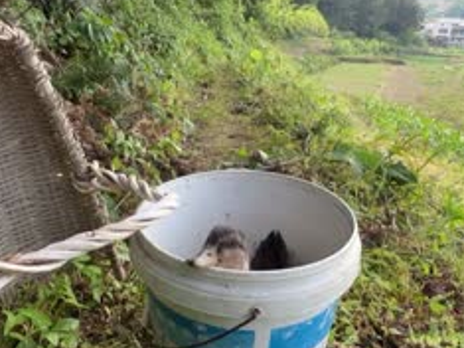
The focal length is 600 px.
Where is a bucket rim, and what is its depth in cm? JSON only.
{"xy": [255, 273], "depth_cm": 77.3}
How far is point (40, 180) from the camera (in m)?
1.15
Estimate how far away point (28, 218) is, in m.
1.15
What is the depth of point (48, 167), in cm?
114.4
